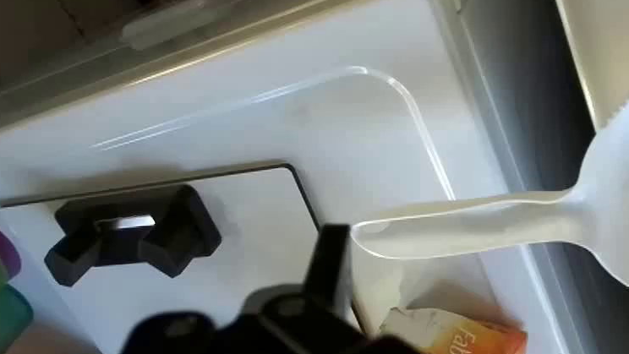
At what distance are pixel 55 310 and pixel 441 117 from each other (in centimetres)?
54.2

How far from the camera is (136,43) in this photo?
584 mm

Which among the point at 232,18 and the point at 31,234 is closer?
the point at 232,18

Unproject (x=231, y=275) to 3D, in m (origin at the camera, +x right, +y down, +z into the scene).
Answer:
(-0.071, 0.087, 0.556)

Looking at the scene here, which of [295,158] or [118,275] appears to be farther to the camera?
[118,275]

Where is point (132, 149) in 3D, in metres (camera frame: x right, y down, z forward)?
(-0.141, -0.021, 0.512)

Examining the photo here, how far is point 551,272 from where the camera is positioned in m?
0.437

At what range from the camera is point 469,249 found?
33.9cm

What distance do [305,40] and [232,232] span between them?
0.644 ft

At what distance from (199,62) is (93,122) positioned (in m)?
0.126

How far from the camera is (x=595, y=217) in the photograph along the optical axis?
0.316 metres

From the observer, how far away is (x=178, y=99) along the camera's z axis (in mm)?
461

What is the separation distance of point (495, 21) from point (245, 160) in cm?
20.6

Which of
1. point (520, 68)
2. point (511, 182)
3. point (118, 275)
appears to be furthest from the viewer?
point (118, 275)

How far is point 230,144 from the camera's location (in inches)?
18.35

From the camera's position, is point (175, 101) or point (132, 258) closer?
point (175, 101)

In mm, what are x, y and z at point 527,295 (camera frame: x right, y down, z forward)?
(156, 87, 436)

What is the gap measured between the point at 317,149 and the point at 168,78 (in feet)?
0.380

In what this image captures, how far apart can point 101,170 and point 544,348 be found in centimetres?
38.5

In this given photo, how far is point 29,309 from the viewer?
2.473 ft

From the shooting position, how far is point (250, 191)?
1.596 ft

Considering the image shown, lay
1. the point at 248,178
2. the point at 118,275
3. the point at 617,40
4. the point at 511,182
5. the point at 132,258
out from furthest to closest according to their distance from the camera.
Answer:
the point at 118,275 > the point at 132,258 > the point at 248,178 > the point at 511,182 > the point at 617,40

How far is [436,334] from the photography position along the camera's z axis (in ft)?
1.409
